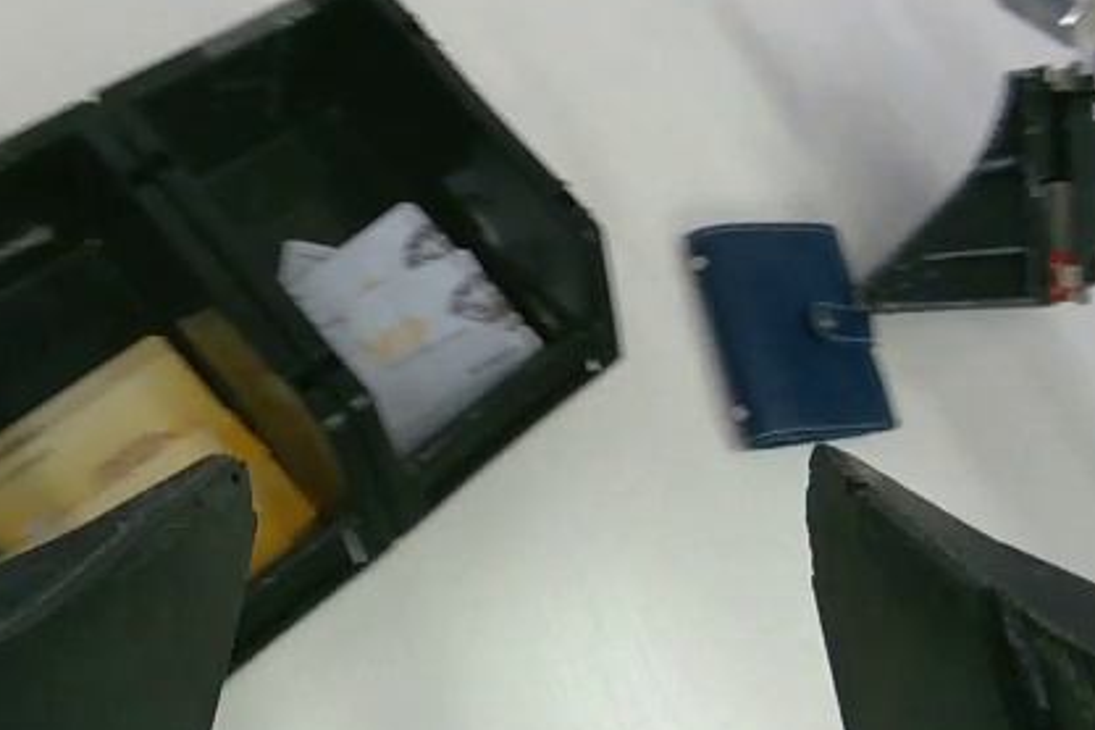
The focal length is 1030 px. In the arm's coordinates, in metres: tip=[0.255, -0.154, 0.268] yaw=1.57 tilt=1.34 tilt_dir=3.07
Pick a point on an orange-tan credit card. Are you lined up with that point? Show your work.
Orange-tan credit card: at (108, 452)
Spot straight below the gripper: (349, 697)
Offset right in the image ≈ -0.093 m
Offset up in the image ≈ 0.077 m
Image right, in the arm's axes = (cos(yaw), sin(yaw)) = (cos(1.57), sin(1.57)) = (0.001, 1.000)
Image up, in the arm's axes = (-sin(yaw), cos(yaw)) = (-1.000, 0.001)
Move = offset right × image right + offset up × image up = -0.093 × (0.001, 1.000) + 0.077 × (-1.000, 0.001) = (-0.077, -0.093) m
New position = tip + move = (0.255, -0.154) + (-0.077, -0.093) = (0.178, -0.247) m
Distance to move = √((-0.077)² + (-0.093)²) = 0.121 m
Lined up (within 0.02 m)? 0.121 ≥ 0.02, so no
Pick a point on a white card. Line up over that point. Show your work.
White card: at (413, 321)
Spot straight below the gripper: (349, 697)
Offset right in the image ≈ 0.013 m
Offset up in the image ≈ 0.143 m
Image right, in the arm's axes = (cos(yaw), sin(yaw)) = (cos(1.57), sin(1.57)) = (0.001, 1.000)
Image up, in the arm's axes = (-sin(yaw), cos(yaw)) = (-1.000, 0.001)
Move = offset right × image right + offset up × image up = 0.013 × (0.001, 1.000) + 0.143 × (-1.000, 0.001) = (-0.143, 0.013) m
New position = tip + move = (0.255, -0.154) + (-0.143, 0.013) = (0.112, -0.141) m
Distance to move = √((-0.143)² + 0.013²) = 0.144 m
Lined up already (within 0.02 m)? 0.144 ≥ 0.02, so no
